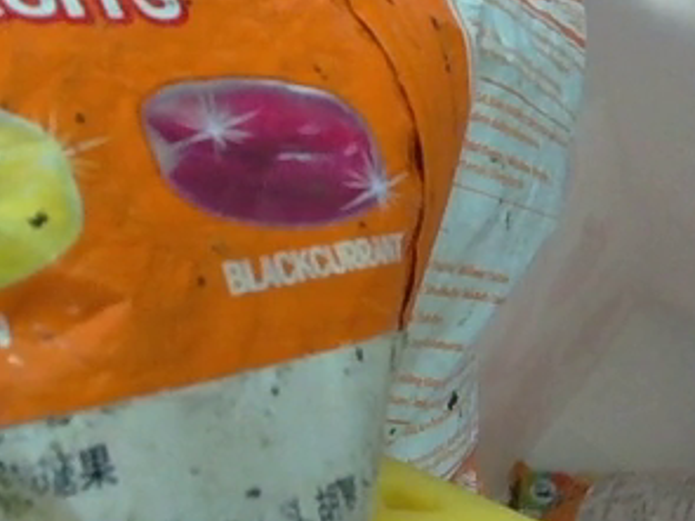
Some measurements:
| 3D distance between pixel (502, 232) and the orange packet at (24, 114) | 0.064 m |
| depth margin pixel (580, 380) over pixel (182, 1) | 0.375 m |
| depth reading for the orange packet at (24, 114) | 0.050 m |
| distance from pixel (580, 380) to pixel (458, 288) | 0.351 m |
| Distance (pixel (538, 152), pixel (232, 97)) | 0.053 m |
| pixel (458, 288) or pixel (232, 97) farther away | Pixel (458, 288) |
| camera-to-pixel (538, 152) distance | 0.105 m |
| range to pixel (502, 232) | 0.104 m |
